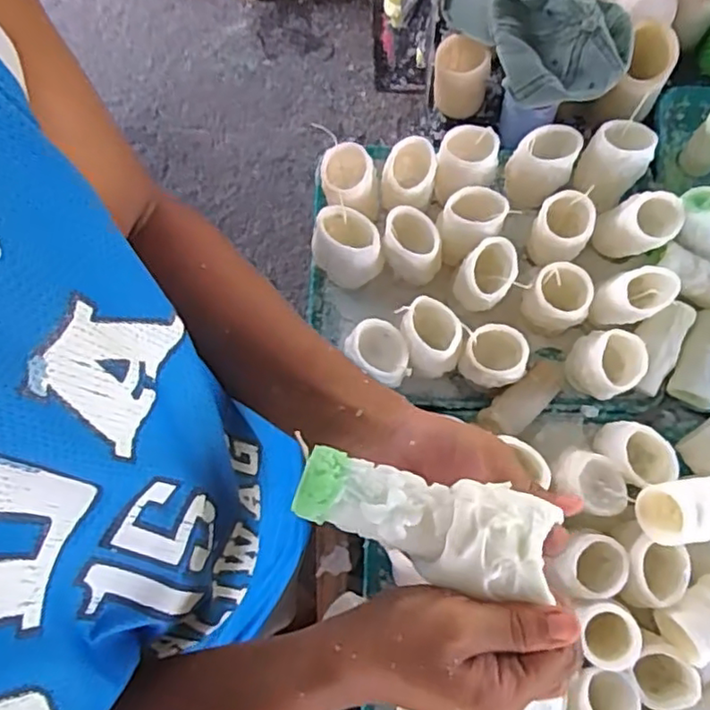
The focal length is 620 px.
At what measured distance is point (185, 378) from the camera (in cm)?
35.0

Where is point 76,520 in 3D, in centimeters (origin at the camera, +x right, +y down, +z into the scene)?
(-13.1, 7.9, 30.5)

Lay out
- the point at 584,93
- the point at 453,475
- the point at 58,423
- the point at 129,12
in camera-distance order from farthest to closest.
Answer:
the point at 129,12 → the point at 584,93 → the point at 453,475 → the point at 58,423

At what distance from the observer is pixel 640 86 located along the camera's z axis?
2.318 feet

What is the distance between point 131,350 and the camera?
0.307 meters

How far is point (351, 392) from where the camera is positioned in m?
0.394

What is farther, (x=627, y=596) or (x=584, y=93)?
(x=584, y=93)

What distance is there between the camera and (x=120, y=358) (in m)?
0.296

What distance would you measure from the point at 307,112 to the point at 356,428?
1.394 meters

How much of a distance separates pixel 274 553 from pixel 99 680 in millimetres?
252

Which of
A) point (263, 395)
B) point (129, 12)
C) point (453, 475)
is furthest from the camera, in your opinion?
point (129, 12)

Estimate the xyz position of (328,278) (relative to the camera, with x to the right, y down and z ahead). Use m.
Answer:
(-0.030, -0.095, 0.776)

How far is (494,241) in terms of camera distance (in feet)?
2.227

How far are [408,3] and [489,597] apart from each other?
3.034 feet

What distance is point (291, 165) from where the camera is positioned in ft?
5.106

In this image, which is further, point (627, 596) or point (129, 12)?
point (129, 12)

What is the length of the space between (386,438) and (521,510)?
0.092 meters

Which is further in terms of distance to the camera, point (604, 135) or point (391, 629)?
point (604, 135)

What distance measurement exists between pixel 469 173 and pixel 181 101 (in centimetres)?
115.1

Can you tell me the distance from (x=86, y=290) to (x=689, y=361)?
66.3cm

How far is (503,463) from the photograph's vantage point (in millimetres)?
349

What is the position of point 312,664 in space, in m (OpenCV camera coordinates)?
(-0.021, 0.163, 0.327)

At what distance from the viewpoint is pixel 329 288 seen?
30.71 inches
